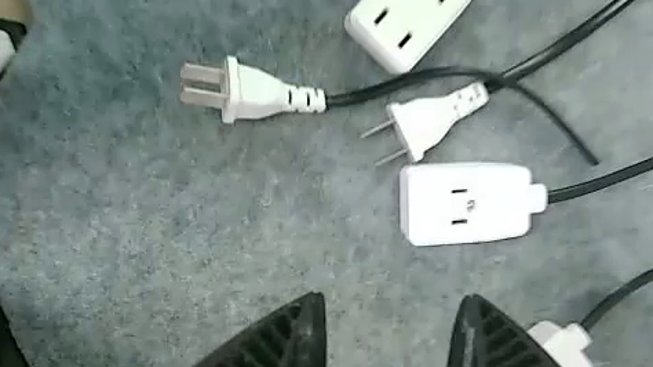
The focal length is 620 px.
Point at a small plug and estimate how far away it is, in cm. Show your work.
Position in the image: (425, 119)
Opposite edges: (409, 100), (441, 138)
Apparent size = √((441 - 409)² + (138 - 100)²) = 50 px
Physical size ≈ 1.9 cm
Depth = focal length · physical size / apparent size = 620 · 1.9 / 50 = 23.6 cm
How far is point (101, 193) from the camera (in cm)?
23.8
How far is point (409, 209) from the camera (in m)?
0.239
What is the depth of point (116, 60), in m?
0.231
